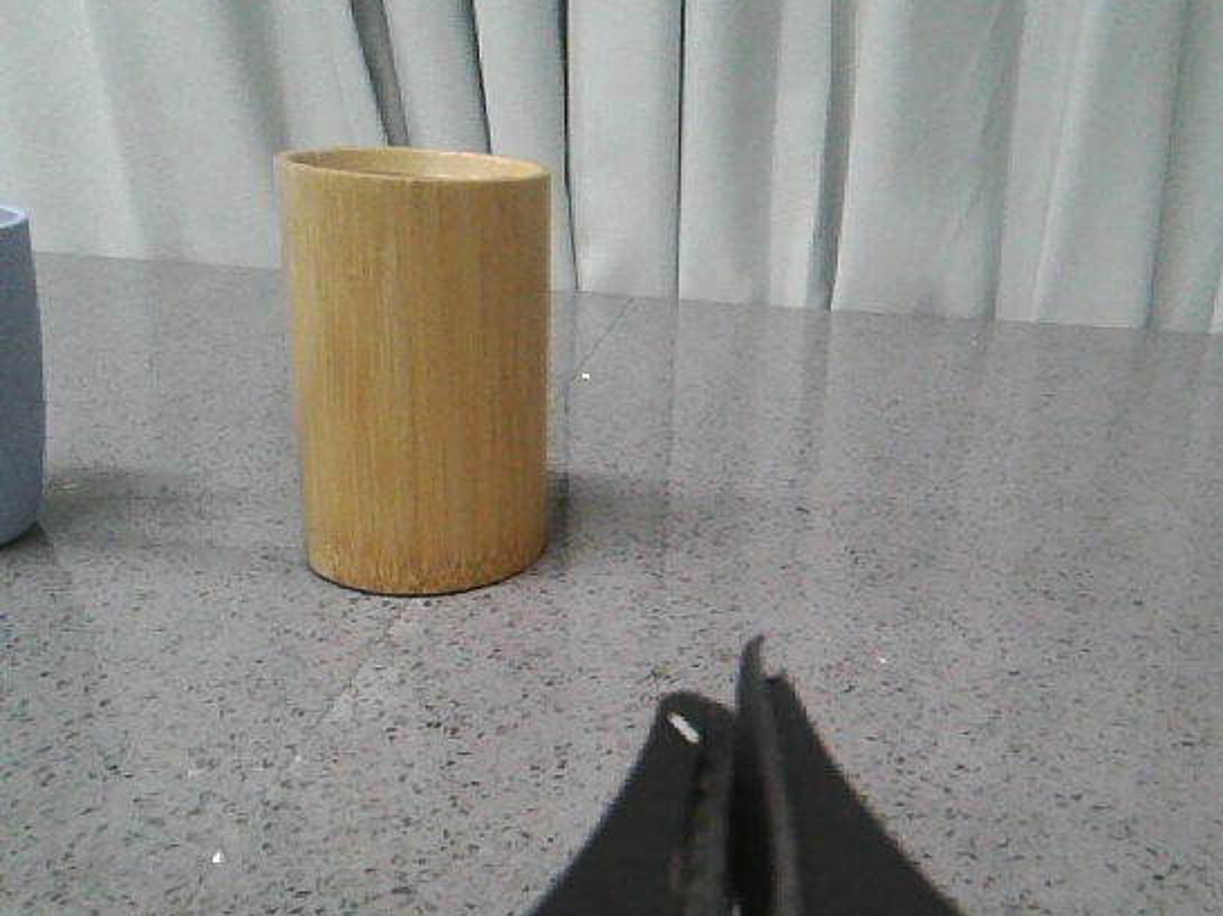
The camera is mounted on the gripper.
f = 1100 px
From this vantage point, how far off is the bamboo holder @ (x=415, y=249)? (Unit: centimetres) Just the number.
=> 31.2
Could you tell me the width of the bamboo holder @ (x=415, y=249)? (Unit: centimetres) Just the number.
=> 7.6
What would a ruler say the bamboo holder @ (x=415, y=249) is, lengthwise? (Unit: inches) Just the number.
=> 5.9
